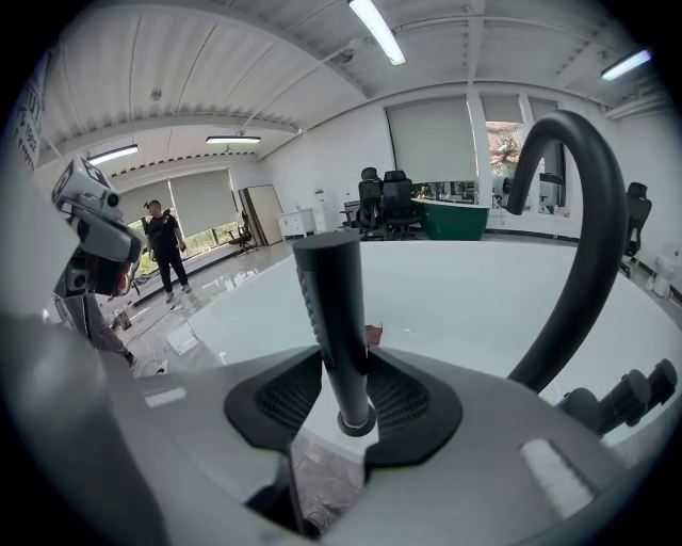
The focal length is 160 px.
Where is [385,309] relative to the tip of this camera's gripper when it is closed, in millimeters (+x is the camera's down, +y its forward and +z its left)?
(102, 483, -156)

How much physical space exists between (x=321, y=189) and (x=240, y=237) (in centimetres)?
251.4

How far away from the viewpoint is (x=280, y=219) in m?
4.233

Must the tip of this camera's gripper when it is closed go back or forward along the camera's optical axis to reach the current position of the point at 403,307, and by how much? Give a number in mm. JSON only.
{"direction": "forward", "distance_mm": 462}

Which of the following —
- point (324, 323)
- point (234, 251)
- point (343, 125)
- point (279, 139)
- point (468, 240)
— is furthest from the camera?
point (234, 251)

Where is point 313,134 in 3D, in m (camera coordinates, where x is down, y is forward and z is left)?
(-3.107, 3.037, 0.744)

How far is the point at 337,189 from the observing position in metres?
3.443

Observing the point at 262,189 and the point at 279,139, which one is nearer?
the point at 279,139

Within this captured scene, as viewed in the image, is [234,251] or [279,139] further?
[234,251]

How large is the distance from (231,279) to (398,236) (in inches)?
116.06

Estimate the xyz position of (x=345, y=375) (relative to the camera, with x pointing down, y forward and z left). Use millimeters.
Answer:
(66, 88, 0)

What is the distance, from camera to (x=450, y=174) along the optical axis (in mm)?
2349

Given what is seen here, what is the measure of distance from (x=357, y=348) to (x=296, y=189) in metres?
4.666

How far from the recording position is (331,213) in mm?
3797

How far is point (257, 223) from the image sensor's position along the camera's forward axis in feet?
13.561

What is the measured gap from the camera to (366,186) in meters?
2.038

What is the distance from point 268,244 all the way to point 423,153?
4.405m

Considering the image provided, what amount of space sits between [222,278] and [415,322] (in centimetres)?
331.4

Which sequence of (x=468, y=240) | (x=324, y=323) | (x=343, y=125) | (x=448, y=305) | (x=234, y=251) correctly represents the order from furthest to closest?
(x=234, y=251) > (x=343, y=125) > (x=468, y=240) > (x=448, y=305) > (x=324, y=323)

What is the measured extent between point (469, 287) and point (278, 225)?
4.966m

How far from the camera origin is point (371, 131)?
253.8 centimetres

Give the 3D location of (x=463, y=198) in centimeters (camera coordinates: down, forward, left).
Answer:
(-132.0, 247.9, -220.1)

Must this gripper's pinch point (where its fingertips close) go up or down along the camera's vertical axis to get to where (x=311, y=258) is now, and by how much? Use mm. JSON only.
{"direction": "up", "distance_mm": 57}

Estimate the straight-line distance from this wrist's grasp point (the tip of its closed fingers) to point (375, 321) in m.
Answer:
0.524

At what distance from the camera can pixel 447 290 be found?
532 millimetres

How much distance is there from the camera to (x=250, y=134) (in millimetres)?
2683

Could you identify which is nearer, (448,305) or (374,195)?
(448,305)
